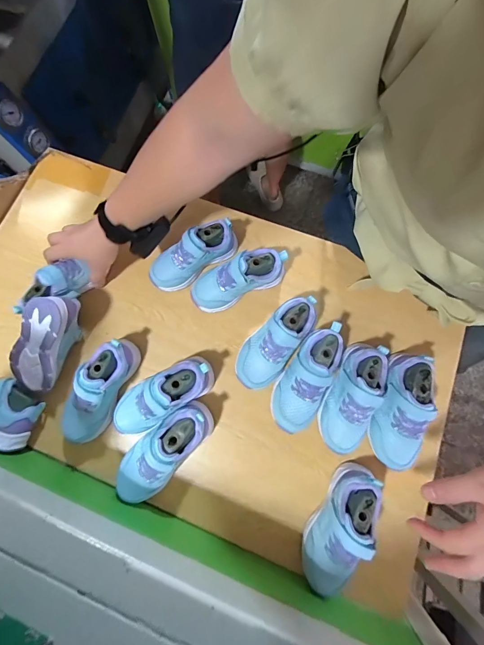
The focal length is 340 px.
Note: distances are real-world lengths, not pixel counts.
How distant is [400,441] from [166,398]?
0.325m

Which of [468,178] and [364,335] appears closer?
[468,178]

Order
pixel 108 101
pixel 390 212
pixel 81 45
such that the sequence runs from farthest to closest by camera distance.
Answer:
pixel 108 101 > pixel 81 45 > pixel 390 212

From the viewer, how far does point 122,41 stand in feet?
3.401

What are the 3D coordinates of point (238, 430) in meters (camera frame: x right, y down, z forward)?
(-0.006, 0.156, 0.540)

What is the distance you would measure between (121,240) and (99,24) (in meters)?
0.972

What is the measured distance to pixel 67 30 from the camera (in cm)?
88.0

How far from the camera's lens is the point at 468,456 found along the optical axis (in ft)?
4.009

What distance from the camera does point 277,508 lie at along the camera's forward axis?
52.7cm

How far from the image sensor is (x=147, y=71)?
1.207 metres

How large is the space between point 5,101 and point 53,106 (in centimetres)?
20.9

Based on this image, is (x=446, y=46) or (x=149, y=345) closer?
(x=446, y=46)

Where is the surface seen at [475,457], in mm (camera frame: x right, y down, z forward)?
(769, 429, 1211)

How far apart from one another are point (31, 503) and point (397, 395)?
18.33 inches

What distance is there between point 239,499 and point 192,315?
11.02 inches

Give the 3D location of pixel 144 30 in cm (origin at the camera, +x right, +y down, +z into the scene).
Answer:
(-33.7, -101.1, 105.4)

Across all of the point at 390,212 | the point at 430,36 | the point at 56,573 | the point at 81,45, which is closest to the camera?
the point at 430,36

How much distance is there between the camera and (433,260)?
1.181 ft

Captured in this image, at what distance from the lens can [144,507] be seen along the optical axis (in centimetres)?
51.9

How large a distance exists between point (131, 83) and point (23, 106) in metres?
0.519

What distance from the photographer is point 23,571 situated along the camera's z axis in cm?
40.7

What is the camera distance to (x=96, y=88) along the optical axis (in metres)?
1.072

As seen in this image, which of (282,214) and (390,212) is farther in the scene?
(282,214)
